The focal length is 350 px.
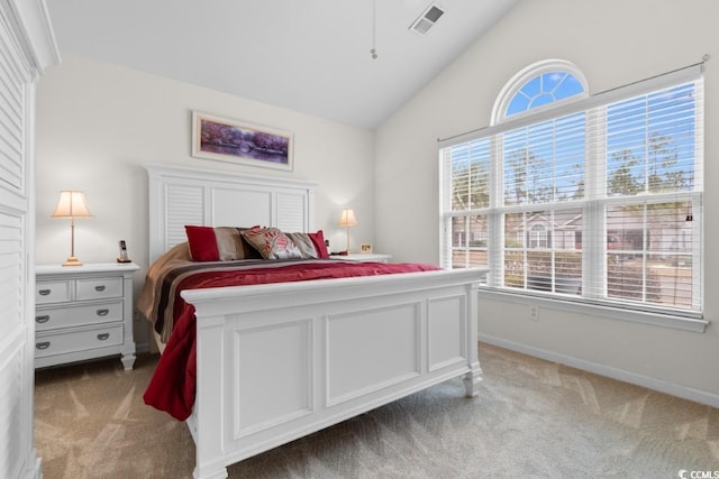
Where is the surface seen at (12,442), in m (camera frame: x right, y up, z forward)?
(-1.13, -0.66, 1.13)

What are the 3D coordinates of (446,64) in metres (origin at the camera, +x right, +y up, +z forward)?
(0.91, 1.84, 3.63)

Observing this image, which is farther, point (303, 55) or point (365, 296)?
point (303, 55)

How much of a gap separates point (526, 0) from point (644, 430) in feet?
10.8

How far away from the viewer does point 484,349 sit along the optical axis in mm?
3107

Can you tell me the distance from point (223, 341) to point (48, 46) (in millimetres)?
1253

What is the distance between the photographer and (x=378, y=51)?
3.29 metres

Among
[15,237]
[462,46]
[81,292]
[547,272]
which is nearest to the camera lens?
[15,237]

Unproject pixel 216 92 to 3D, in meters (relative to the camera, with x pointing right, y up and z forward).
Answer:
(-1.42, 1.46, 3.43)

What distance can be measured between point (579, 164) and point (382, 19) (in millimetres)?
2018

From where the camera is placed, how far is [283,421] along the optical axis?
1.42m

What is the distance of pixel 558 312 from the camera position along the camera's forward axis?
110 inches

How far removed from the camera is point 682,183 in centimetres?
221

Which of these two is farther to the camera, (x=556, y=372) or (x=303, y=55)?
(x=303, y=55)

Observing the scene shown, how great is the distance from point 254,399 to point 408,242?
3.04 metres

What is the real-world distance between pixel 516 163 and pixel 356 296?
7.47 feet

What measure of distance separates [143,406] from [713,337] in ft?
11.2

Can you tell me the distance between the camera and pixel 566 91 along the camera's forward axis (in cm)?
281

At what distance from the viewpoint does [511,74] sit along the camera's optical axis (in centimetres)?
311

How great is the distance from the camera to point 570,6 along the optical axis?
2.71 meters

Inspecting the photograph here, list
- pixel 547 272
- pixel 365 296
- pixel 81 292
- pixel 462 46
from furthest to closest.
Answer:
pixel 462 46 > pixel 547 272 > pixel 81 292 > pixel 365 296

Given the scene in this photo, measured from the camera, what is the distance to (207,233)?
2879mm

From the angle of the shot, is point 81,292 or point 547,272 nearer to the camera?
point 81,292
